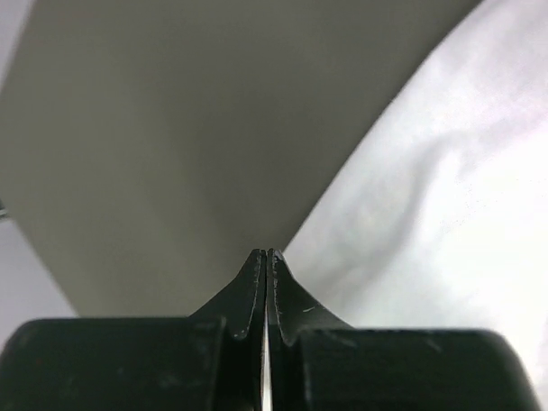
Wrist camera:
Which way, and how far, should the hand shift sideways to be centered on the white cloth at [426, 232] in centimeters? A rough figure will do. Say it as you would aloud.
six centimetres right
